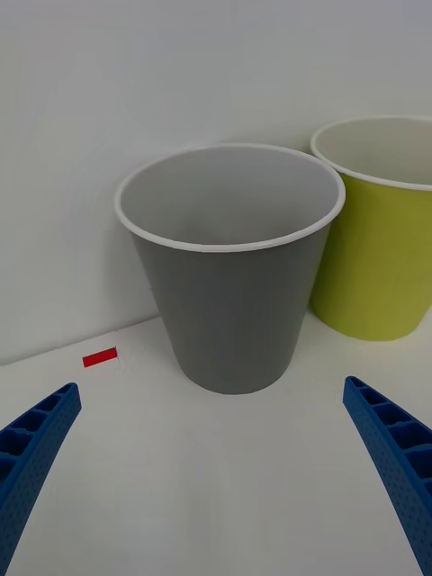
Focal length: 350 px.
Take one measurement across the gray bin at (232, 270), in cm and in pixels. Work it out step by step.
Real size ≈ 25.6 cm
Edge pixels: (208, 147), (293, 352)
Size in the image = √((293 − 208)² + (352 − 147)²) = 222 px
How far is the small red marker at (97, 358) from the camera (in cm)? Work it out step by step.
Real size ≈ 4.6 cm
Edge pixels: (83, 363), (117, 352)
Size in the image = √((117 − 83)² + (363 − 352)²) = 36 px
Distance from the camera = focal length × real size / size in the image = 350 × 4.6 / 36 = 44.7 cm
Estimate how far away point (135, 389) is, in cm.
43.1
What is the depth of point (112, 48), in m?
0.319
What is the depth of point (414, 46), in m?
0.418
